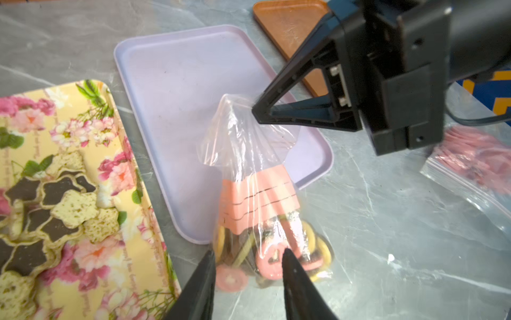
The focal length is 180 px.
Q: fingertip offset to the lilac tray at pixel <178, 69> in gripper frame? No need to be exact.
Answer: Left 0.11 metres, up 0.08 metres, forward 0.25 metres
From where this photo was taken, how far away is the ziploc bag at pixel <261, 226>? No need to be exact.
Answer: 0.13 metres
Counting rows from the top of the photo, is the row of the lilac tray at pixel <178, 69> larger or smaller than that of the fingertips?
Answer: Smaller
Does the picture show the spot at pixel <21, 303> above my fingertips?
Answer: No
